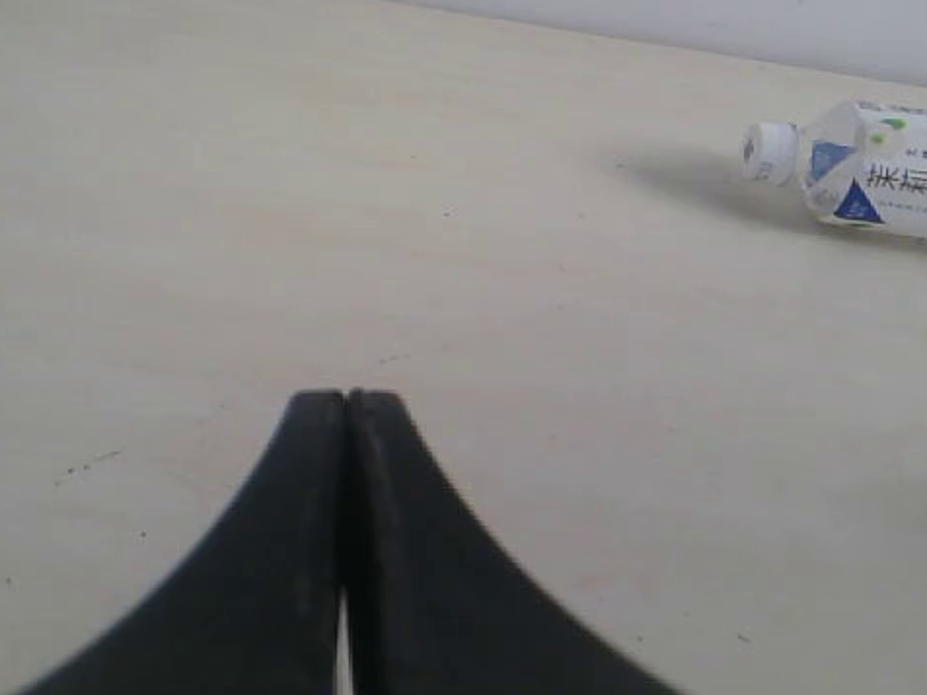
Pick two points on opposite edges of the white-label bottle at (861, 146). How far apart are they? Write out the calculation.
Actual span ≈ 6.0 cm
Endpoints: (851, 226), (867, 102)
Apparent span = sqrt((867 - 851)^2 + (226 - 102)^2) = 125 px
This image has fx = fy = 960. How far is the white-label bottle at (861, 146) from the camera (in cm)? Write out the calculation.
Distance from the camera = focal length * actual span / apparent span = 960 * 6.0 / 125 = 46.1 cm
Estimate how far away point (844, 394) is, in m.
0.393
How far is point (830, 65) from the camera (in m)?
0.664
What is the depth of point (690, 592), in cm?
31.1
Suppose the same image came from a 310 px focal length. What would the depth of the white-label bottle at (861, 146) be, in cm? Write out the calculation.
Distance from the camera = focal length * actual span / apparent span = 310 * 6.0 / 125 = 14.9 cm
